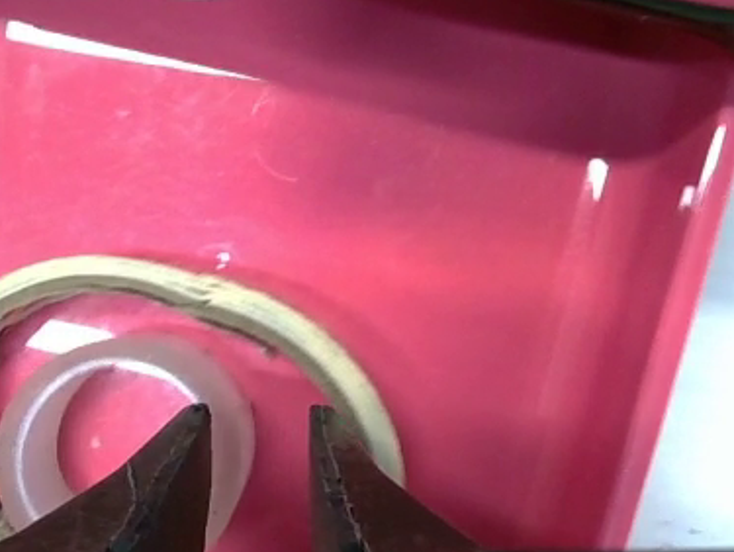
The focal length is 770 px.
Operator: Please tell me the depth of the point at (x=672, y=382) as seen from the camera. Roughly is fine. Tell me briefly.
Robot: The point at (x=672, y=382) sits about 14 centimetres away.
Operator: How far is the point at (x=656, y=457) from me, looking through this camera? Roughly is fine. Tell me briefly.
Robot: Depth: 23 centimetres.
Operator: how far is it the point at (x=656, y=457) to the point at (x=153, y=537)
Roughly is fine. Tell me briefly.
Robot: Straight line: 17 centimetres.
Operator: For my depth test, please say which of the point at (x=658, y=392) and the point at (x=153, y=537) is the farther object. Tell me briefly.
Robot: My answer is the point at (x=658, y=392).
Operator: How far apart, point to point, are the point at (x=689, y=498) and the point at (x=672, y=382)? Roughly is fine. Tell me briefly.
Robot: About 10 centimetres.
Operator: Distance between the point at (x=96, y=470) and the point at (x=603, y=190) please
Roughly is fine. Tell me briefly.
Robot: I get 12 centimetres.
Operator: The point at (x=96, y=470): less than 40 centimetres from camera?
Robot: yep
